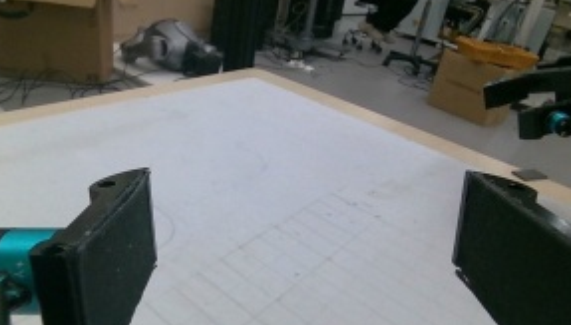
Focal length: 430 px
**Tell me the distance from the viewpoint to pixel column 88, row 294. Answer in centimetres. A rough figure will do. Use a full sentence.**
In this image, the depth of pixel column 88, row 294 is roughly 7 cm.

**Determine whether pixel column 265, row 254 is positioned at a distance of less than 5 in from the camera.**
Nope

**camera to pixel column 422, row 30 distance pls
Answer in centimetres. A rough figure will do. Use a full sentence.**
Measured from the camera, pixel column 422, row 30 is 398 cm away.

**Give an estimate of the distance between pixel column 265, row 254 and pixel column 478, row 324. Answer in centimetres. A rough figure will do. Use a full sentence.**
In the real scene, pixel column 265, row 254 and pixel column 478, row 324 are separated by 14 cm, point to point.

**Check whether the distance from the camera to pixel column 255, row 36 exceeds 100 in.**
Nope

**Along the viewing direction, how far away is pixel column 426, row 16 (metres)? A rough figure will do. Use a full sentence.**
In this image, the depth of pixel column 426, row 16 is roughly 3.96 m.

